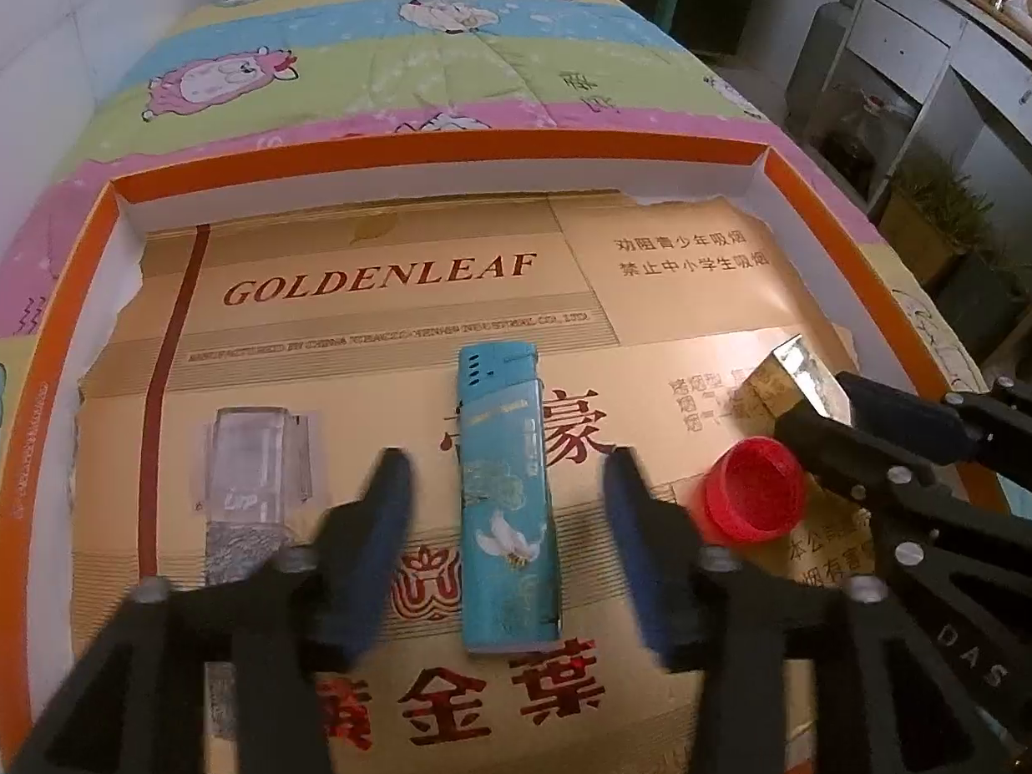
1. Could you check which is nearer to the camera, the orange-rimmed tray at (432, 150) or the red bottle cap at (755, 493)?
The red bottle cap.
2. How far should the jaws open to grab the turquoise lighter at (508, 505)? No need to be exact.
About 22 mm.
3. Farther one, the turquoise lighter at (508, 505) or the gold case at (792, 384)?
The gold case.
